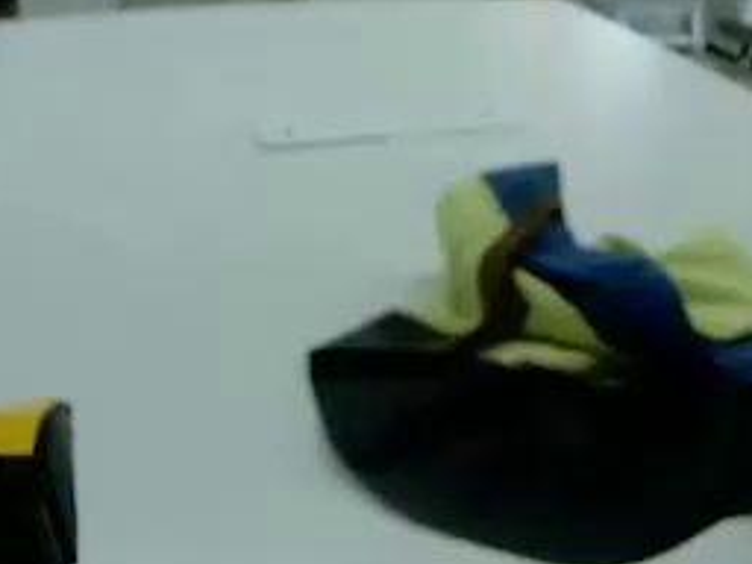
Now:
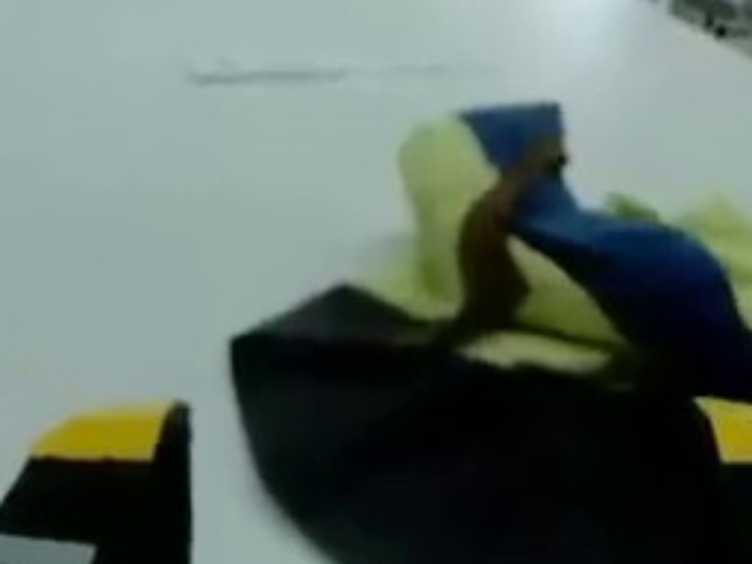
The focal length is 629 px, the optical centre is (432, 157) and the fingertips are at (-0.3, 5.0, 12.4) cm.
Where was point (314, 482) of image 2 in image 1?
[376, 453]
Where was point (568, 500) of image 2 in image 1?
[560, 462]
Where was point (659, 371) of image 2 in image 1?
[636, 370]
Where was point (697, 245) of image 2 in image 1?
[662, 273]
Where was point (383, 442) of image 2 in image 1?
[423, 420]
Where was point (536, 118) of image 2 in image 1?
[541, 176]
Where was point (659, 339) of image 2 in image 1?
[635, 346]
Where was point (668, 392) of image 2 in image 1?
[650, 386]
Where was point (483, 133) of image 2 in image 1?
[499, 190]
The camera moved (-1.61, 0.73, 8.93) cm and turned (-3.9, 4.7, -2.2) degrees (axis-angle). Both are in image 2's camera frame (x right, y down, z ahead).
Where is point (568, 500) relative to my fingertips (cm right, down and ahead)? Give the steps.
Same point in image 1: (560, 462)
Lens distortion: significant, but it mostly cancels in the depth
Without the rotation = (560, 462) rotated by (3.9, -4.7, 2.2) degrees = (494, 411)
Shift in y = 411 - 500 = -89 px
Pixels from centre = 411 - 157 = 254 px
Depth = (focal length × move down - pixels from centre × move ahead) / shift = (629 × 0.73 - 254 × 8.93) / (-89) = (459.17 - 2268.22) / (-89) = -1809.05 / (-89) = 20.3 cm
Right of the camera ≈ 5.0 cm
Down from the camera ≈ 12.7 cm
From the fingertips = (right, down, depth) - fingertips = (5.0, 12.7, 20.3) - (-0.3, 5.0, 12.4) = (5.3, 7.7, 7.9) cm
Between the fingers? no
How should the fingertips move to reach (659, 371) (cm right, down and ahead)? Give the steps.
Same point in image 1: (636, 370)
Lens distortion: significant, but it mostly cancels in the depth
Without the rotation = (636, 370) rotated by (3.9, -4.7, 2.2) degrees = (570, 326)
Shift in x = 570 - 659 = -89 px
Pixels from centre = 570 - 432 = 138 px
Depth = (focal length × move right - pixels from centre × move ahead) / shift = (629 × (-1.61) - 138 × 8.93) / (-89) = (-1012.69 - 1232.34) / (-89) = -2245.03 / (-89) = 25.2 cm
Right of the camera ≈ 10.0 cm
Down from the camera ≈ 9.4 cm
From the fingertips = (right, down, depth) - fingertips = (10.0, 9.4, 25.2) - (-0.3, 5.0, 12.4) = (10.3, 4.4, 12.8) cm
Between the fingers? no
